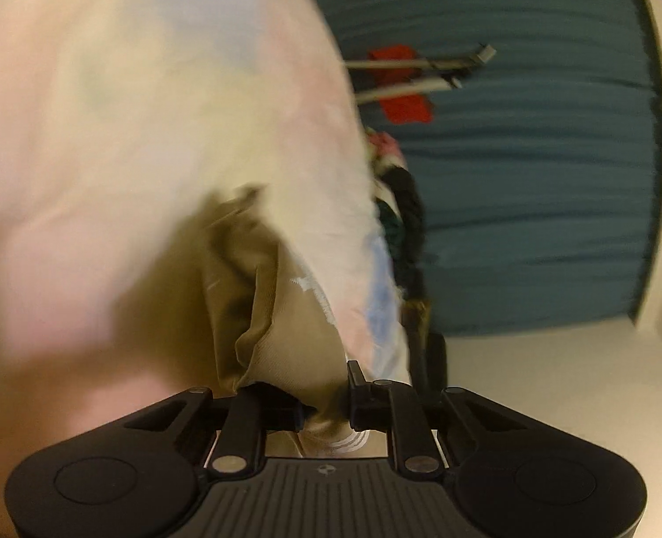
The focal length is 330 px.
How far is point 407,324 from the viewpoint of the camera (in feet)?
4.651

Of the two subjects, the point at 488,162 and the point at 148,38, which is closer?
the point at 148,38

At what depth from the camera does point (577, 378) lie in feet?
5.001

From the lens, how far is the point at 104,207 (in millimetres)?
126

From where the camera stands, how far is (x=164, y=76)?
6.24 inches

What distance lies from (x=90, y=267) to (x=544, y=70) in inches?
75.04

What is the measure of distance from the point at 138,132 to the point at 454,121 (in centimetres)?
166.6

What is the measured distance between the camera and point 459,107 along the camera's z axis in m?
1.431

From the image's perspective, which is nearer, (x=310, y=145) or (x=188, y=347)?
(x=188, y=347)

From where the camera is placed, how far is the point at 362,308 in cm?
53.9

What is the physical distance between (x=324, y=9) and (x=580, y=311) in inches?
99.99

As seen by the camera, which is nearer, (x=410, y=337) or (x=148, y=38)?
(x=148, y=38)

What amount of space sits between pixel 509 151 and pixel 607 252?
103.7 centimetres

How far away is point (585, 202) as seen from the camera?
1.505 meters

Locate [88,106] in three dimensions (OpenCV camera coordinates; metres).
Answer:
(-0.115, -0.080, 0.111)

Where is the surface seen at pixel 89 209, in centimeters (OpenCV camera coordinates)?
(-10.8, -2.8, 11.8)

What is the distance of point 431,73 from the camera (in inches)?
37.85
